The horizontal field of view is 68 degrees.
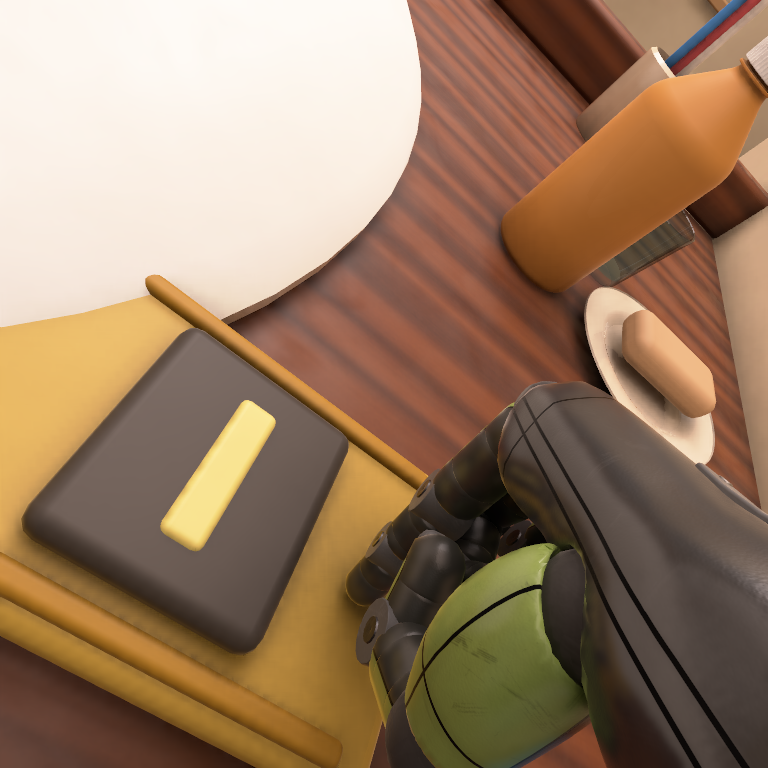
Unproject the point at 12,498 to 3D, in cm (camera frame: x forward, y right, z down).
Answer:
(14.6, -9.6, 3.0)

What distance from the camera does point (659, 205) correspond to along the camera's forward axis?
0.36 metres

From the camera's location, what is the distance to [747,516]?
0.279 ft

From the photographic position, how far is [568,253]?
394 mm

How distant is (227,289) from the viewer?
0.22 metres

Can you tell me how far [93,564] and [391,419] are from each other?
15.6 centimetres

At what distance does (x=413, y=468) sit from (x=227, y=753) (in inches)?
4.47

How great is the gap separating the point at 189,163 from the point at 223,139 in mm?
23

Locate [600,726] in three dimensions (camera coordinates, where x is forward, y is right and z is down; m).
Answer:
(0.077, 0.030, 0.047)

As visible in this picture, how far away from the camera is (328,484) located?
0.630 ft

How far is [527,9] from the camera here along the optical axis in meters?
0.68

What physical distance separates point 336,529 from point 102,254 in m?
0.12

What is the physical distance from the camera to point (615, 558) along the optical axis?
8.4cm

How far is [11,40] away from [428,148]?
0.29m

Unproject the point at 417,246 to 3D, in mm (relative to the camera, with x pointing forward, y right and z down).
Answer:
(355, 21, -87)

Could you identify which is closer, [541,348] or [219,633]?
[219,633]

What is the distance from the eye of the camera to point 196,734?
0.502 feet

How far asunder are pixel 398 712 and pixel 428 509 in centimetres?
5.8

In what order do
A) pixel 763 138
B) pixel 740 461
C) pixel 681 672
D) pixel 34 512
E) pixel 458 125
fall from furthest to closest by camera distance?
1. pixel 763 138
2. pixel 740 461
3. pixel 458 125
4. pixel 34 512
5. pixel 681 672

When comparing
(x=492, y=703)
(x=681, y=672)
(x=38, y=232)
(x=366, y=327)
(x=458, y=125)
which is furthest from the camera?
(x=458, y=125)

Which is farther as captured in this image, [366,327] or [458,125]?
[458,125]

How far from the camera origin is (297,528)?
0.581 ft

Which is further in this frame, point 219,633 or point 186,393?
point 186,393
